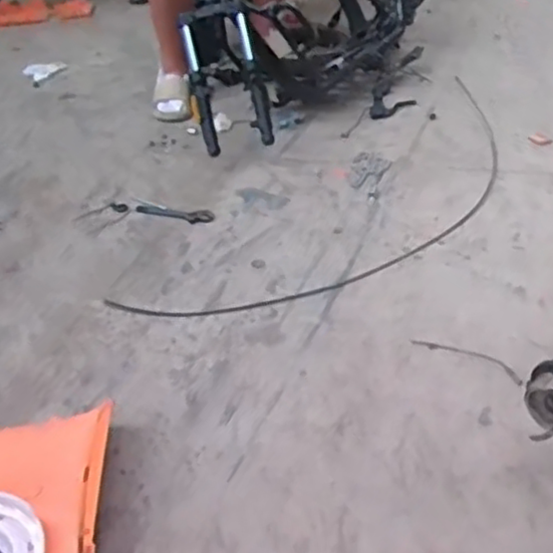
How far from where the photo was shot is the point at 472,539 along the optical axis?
0.90 m

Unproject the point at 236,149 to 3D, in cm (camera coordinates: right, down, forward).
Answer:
(-9.8, -31.7, 174.8)

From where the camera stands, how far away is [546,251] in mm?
1357

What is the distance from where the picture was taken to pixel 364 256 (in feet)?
4.56

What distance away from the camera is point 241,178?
163.7cm

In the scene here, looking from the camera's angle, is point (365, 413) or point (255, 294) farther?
point (255, 294)

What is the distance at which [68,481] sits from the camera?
0.95 meters

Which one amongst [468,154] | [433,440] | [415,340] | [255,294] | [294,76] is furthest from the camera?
[294,76]

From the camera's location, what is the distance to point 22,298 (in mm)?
1343

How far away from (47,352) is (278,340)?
390mm

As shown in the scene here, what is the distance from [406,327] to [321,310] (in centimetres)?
16.0

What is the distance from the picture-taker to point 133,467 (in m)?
1.03

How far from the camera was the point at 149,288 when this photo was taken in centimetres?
135.9

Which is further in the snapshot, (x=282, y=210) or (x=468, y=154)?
(x=468, y=154)

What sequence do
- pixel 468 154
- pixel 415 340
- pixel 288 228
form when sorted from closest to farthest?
pixel 415 340 < pixel 288 228 < pixel 468 154

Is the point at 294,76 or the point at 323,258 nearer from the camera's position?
the point at 323,258

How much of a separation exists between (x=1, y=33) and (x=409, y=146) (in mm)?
1334

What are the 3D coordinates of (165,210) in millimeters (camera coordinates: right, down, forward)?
(-237, -144, 1545)

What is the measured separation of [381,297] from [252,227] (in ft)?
1.15

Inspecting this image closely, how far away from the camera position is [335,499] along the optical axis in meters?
0.96

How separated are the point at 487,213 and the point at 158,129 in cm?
88.0

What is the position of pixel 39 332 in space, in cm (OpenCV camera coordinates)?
(-40.9, 9.6, 128.6)

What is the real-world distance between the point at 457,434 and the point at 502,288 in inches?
14.31
